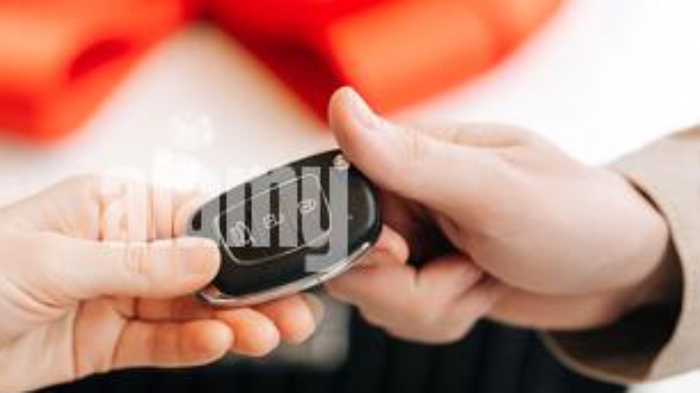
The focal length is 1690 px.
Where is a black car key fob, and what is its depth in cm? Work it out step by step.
Pixel: (289, 229)
Endpoints: (200, 293), (371, 188)
Span in the image = sqrt((371 - 200)^2 + (293 - 188)^2) = 201 px
Real span ≈ 7.0 cm
Distance = focal length * real span / span in the image = 1690 * 7.0 / 201 = 58.9 cm
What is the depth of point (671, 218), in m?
0.645
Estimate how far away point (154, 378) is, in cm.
72.9
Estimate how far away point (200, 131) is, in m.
0.660
